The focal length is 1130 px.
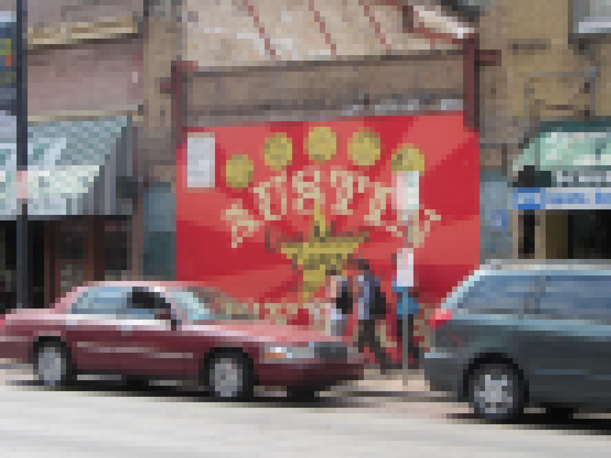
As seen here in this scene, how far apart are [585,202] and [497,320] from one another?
6.33 metres

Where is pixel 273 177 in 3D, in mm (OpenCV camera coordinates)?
(-587, -948, 20828)

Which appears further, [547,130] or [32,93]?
[32,93]

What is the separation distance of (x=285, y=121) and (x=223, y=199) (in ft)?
6.21

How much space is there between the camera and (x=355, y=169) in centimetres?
2028

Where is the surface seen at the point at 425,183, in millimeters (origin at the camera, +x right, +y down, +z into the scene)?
(2106, -803, 19766)

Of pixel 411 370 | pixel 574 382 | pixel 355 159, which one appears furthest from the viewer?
pixel 355 159

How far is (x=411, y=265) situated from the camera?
58.0 ft

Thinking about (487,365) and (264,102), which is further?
(264,102)

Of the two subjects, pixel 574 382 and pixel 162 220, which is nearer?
pixel 574 382

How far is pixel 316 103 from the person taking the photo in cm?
2055

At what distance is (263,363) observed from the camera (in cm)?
1364

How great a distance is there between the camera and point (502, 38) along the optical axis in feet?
63.2

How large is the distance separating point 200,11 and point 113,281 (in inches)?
313

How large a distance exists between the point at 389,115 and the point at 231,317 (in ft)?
22.9

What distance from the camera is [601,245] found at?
18.7 metres

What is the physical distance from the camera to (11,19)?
21.7 m

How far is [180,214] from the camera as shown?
21578mm

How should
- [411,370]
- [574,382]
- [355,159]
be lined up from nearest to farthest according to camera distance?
[574,382] < [411,370] < [355,159]

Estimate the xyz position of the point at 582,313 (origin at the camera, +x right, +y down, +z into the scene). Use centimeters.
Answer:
(288, 88, 1171)

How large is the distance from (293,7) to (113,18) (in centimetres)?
371

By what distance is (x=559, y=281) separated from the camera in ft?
39.6

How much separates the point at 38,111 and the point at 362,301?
8.58m
